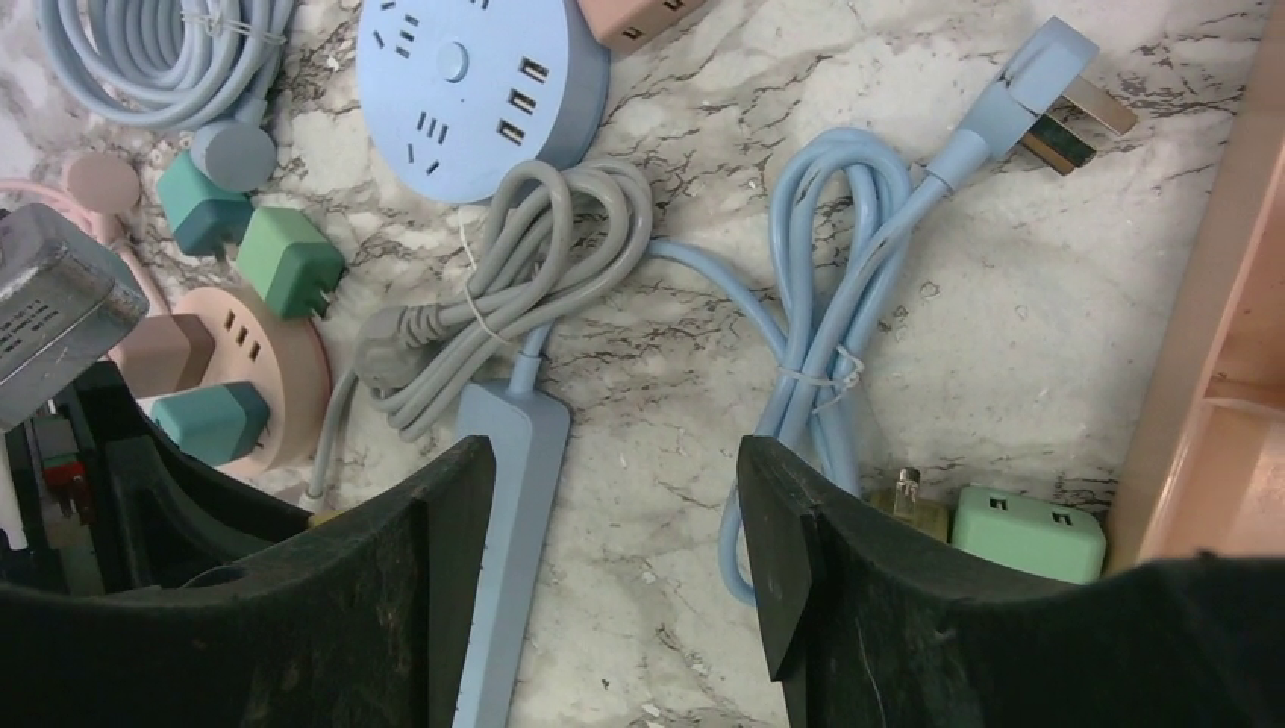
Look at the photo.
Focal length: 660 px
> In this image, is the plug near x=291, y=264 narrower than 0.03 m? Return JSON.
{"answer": false}
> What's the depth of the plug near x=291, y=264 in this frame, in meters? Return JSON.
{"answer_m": 0.323}
